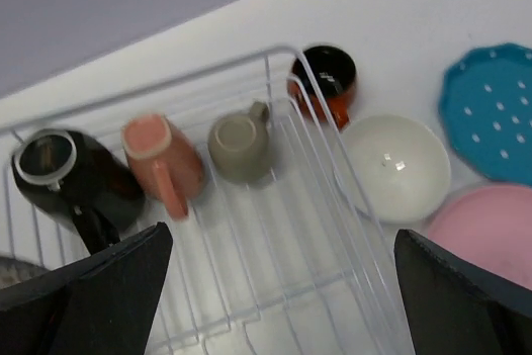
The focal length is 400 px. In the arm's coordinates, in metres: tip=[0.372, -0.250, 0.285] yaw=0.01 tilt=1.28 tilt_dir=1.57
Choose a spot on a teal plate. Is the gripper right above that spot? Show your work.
Teal plate: pixel (521, 111)
Spot straight below the gripper: (283, 311)
Gap right in the picture ≈ 0.282 m
Gap up in the picture ≈ 0.233 m
Picture right, in the arm's axes = (cos(yaw), sin(yaw)) = (cos(0.01), sin(0.01)) = (1.000, 0.010)
Picture up, in the arm's axes = (-sin(yaw), cos(yaw)) = (-0.010, 1.000)
Move = gap right · picture right + gap up · picture up = 0.282 · (1.000, 0.010) + 0.233 · (-0.010, 1.000) = (0.280, 0.236) m
New position = tip + move = (0.372, -0.250) + (0.280, 0.236) = (0.652, -0.014) m
Distance to move = √(0.280² + 0.236²) = 0.366 m
Lined up (within 0.02 m)? 0.366 ≥ 0.02, so no
